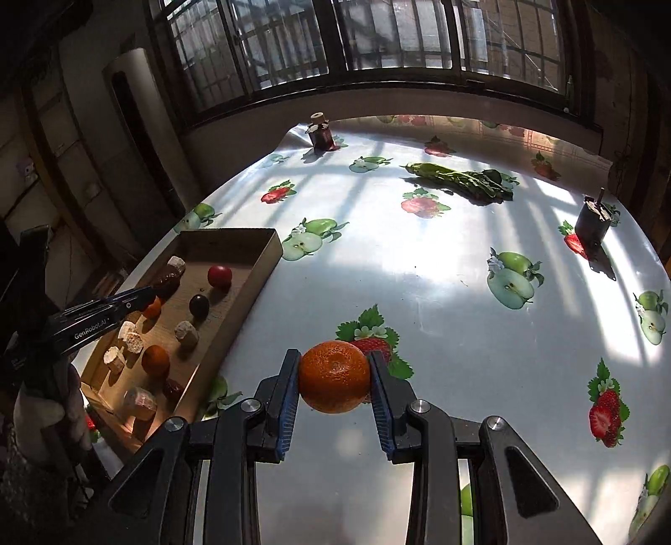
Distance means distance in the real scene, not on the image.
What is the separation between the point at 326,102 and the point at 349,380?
137.4 cm

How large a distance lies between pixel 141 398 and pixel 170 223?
2126 millimetres

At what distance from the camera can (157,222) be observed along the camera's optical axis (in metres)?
1.72

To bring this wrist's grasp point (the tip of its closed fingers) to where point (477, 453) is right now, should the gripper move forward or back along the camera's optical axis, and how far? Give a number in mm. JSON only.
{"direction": "back", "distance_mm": 73}

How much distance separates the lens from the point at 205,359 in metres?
0.20

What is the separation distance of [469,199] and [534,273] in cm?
16.3

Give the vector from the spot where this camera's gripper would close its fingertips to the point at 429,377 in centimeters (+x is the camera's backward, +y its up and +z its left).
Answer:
(-6.1, -3.5, -7.9)

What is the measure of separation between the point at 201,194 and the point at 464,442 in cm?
218.6

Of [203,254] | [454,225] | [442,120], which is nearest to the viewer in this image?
[454,225]

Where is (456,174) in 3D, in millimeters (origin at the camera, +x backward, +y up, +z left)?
(-355, 188, -203)

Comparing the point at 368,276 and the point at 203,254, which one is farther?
the point at 203,254

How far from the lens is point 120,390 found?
224mm

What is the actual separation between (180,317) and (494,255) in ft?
1.28

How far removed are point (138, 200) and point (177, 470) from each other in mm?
2168

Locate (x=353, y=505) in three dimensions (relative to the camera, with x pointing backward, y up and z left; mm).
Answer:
(-135, -154, -16)

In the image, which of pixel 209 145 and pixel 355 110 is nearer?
pixel 355 110

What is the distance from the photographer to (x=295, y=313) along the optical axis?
0.26 meters

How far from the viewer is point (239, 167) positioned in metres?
1.60

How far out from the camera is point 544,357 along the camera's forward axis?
0.558ft

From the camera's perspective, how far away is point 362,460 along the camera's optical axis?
158mm

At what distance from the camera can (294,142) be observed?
60.9cm

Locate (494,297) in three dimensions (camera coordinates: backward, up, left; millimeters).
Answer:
(-225, -8, -166)

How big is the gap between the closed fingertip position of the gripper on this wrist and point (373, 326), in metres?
0.11

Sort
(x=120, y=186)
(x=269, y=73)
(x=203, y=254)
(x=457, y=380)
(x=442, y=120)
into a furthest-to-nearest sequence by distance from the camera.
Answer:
(x=120, y=186) > (x=269, y=73) > (x=442, y=120) > (x=203, y=254) > (x=457, y=380)

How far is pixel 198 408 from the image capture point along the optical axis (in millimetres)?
201

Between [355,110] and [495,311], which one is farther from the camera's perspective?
[355,110]

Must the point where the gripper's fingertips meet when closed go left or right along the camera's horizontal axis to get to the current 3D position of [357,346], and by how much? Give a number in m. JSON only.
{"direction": "right", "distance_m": 0.022}
